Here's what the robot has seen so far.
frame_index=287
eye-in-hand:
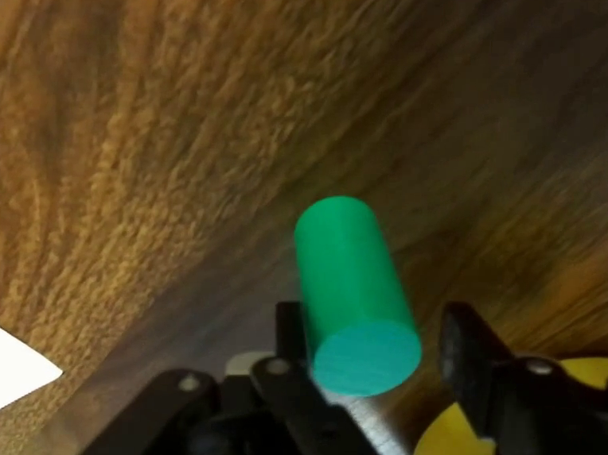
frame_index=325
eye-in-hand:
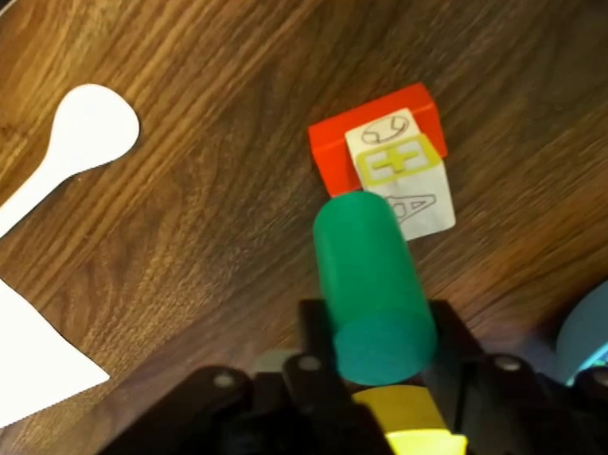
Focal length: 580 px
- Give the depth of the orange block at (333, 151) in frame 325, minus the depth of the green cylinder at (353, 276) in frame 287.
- 0.13 m.
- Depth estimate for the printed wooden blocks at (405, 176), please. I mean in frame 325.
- 0.22 m.
